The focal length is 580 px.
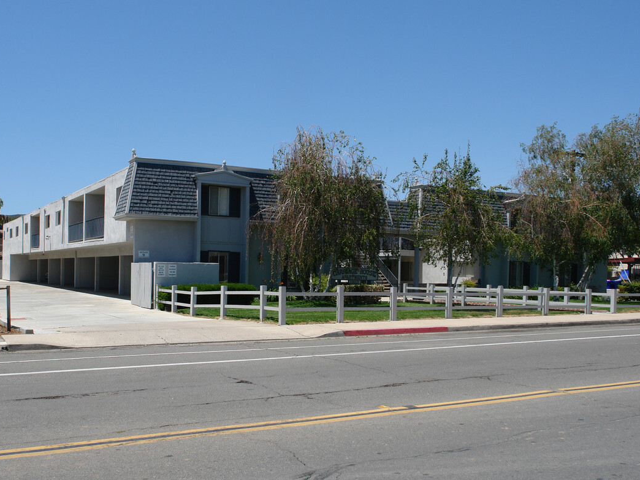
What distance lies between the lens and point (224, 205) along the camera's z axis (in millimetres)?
25511

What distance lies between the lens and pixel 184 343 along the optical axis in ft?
43.3

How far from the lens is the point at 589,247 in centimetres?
2822

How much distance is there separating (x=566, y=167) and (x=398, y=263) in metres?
10.6

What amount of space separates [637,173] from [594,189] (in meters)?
2.11

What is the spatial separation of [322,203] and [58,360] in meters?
12.7

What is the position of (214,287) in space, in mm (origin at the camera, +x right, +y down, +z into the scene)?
(-3786, 1699, 20866)

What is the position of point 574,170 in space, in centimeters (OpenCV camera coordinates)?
(1323, -363, 3070)

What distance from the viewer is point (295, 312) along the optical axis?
19780 millimetres

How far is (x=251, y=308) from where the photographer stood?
1740 cm

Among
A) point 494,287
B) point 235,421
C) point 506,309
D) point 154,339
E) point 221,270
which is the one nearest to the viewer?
point 235,421

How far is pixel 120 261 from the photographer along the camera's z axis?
3030 cm

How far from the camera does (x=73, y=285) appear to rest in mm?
43466

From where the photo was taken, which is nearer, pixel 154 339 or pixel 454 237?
pixel 154 339

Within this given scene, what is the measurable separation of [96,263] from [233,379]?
28.4m

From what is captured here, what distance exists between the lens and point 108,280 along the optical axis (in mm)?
39371

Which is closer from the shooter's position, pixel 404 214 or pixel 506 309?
pixel 506 309

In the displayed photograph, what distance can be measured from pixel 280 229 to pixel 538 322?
31.3 ft

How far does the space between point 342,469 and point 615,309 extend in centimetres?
2107

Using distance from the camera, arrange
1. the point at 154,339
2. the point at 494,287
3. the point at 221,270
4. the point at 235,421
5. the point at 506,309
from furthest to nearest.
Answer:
the point at 494,287 → the point at 221,270 → the point at 506,309 → the point at 154,339 → the point at 235,421

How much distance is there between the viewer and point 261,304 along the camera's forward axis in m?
17.4

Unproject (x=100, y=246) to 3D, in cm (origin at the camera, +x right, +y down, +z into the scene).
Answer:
(-1136, 32, 2980)

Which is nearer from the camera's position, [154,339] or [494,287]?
[154,339]
